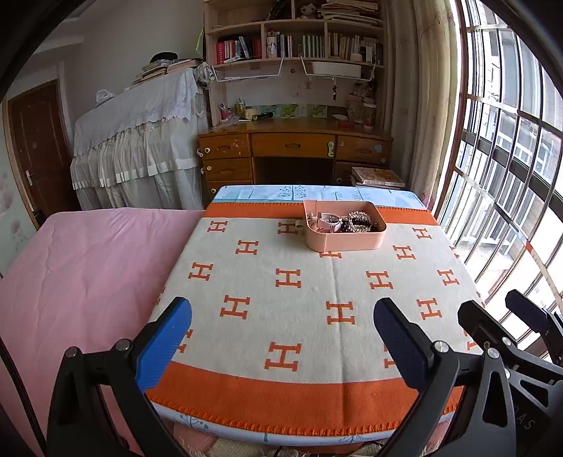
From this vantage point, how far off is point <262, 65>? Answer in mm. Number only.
1229
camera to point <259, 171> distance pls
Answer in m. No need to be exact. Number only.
1.38
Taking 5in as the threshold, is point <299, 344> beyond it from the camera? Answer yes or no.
yes
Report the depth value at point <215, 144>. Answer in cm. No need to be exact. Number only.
120
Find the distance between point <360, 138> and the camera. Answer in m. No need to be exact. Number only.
1.07
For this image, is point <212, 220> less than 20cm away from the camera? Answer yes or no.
no
